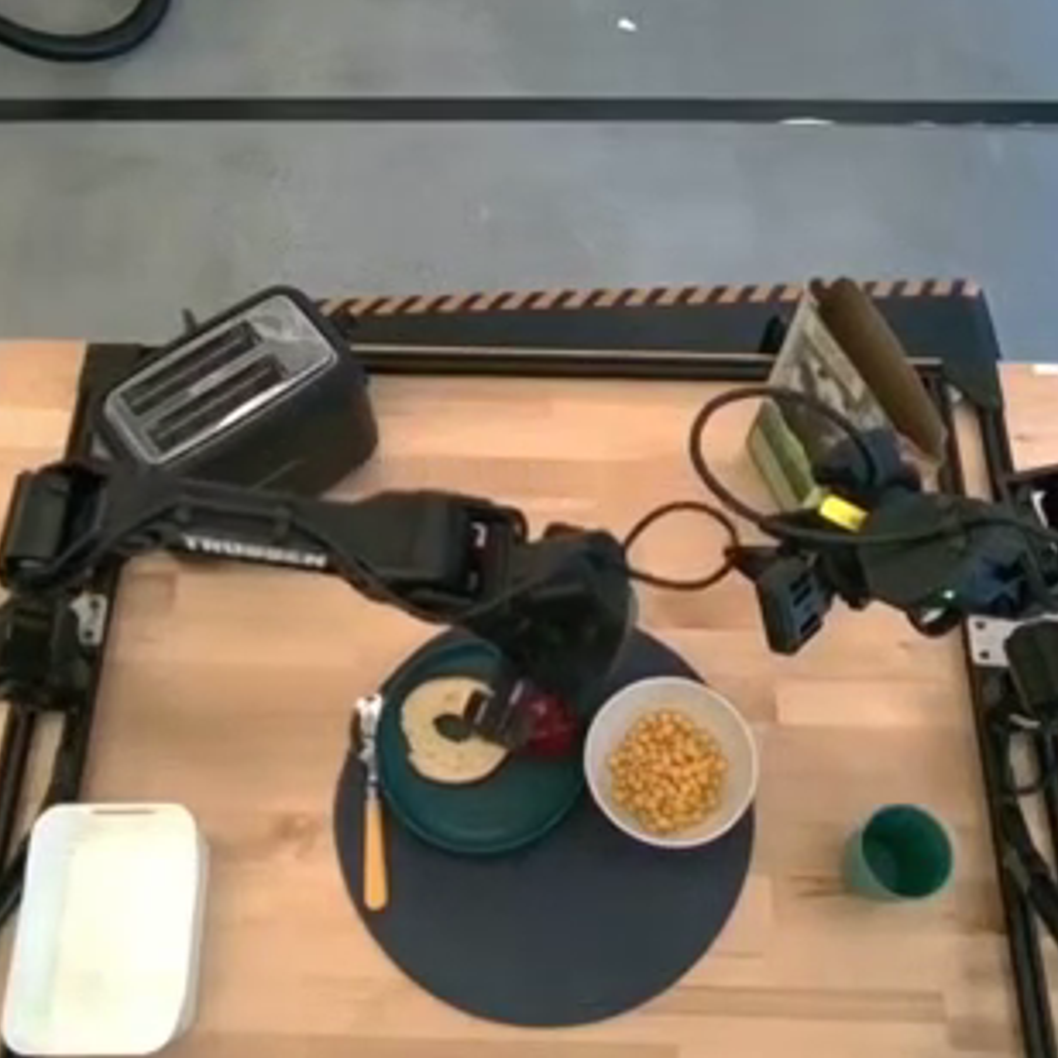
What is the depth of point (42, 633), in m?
0.857
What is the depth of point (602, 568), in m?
0.729
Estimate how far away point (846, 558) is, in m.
0.703
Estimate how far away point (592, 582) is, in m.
0.711
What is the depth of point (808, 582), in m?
0.679
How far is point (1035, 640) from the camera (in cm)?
92.0
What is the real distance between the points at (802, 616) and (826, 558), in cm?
5.5
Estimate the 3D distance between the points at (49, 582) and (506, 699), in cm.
33.3
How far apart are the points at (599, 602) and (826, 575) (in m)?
0.147
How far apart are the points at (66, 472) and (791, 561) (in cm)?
47.3
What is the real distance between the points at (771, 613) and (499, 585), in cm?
17.3
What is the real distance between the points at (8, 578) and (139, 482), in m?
0.116
